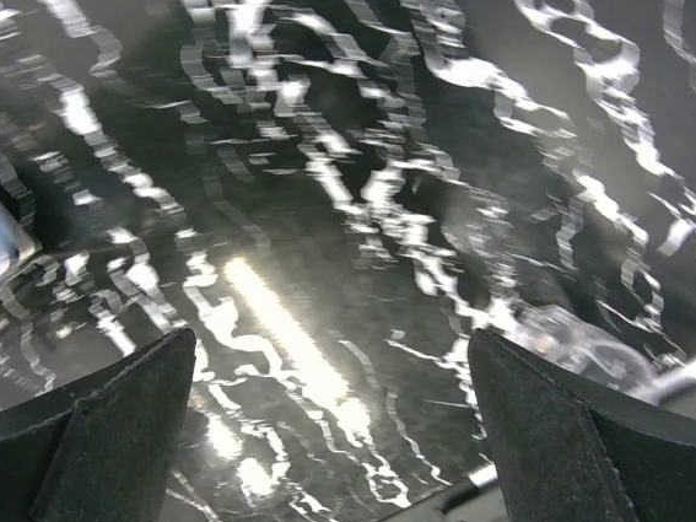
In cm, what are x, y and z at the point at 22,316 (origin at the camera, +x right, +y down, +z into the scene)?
(-23.9, 4.0, 34.2)

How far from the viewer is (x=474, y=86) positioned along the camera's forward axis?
281 mm

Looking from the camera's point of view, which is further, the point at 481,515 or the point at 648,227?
the point at 481,515

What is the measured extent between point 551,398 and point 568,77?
0.787ft

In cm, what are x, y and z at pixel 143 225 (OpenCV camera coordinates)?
(-13.7, -2.4, 31.7)

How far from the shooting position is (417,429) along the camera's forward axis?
0.341 meters

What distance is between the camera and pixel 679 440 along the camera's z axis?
0.066 m

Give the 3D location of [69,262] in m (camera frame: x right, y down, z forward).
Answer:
(-0.194, 0.001, 0.328)

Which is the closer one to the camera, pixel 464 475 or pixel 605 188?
pixel 605 188

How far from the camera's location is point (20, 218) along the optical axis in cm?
32.2

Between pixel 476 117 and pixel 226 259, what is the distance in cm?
18.0

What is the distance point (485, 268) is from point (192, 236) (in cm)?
19.2

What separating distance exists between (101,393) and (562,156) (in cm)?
27.7

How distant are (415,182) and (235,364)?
0.177 meters

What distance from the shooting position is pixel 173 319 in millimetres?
333

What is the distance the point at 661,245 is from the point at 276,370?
0.260 metres

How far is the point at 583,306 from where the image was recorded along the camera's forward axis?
30.9 centimetres

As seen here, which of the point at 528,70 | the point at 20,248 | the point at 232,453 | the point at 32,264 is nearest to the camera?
the point at 528,70

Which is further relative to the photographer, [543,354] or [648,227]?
[543,354]

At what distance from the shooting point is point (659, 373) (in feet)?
1.041

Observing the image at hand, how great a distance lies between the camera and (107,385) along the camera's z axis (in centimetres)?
9.6

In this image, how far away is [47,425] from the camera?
75 millimetres

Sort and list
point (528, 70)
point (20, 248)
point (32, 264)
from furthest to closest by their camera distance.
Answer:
point (32, 264) → point (20, 248) → point (528, 70)
